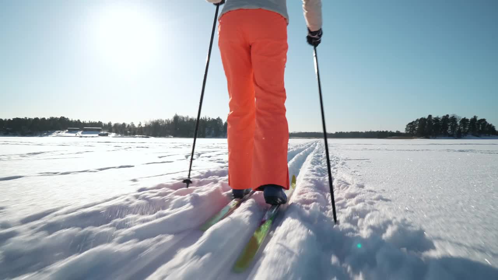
From where the picture was taken, the orange ski pants is about 5.1 feet away.
From where the picture was taken, pixel [262, 59] is about 5.0 feet away.
From where the picture was taken, pixel [243, 98] is about 5.4 feet away.
From where the picture was taken, pixel [228, 21] is about 5.2 feet away.
